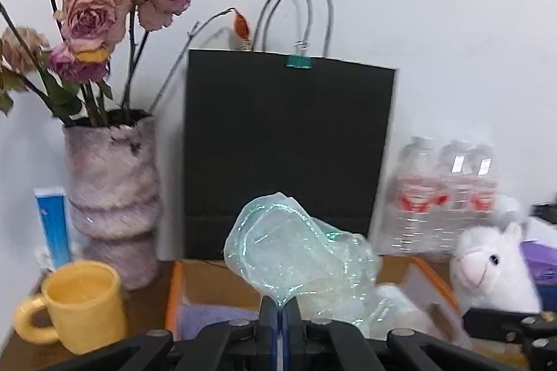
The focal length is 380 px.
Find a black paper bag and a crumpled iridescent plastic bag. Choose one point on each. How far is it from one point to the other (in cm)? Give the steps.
Black paper bag: pixel (286, 156), depth ≈ 45.0 cm
Crumpled iridescent plastic bag: pixel (304, 262), depth ≈ 15.3 cm
Difference in the image plane ≈ 8.9 cm
Depth difference = 45.0 - 15.3 = 29.7 cm
Straight-line distance = √(difference in the image plane² + depth difference²) = √(8.9² + 29.7²) = 31.0 cm
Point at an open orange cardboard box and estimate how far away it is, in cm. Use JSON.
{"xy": [174, 303], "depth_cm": 37.8}
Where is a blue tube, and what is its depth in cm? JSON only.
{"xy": [52, 226], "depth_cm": 46.0}
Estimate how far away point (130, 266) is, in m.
0.491
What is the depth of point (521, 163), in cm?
65.0
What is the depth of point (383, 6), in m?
0.499
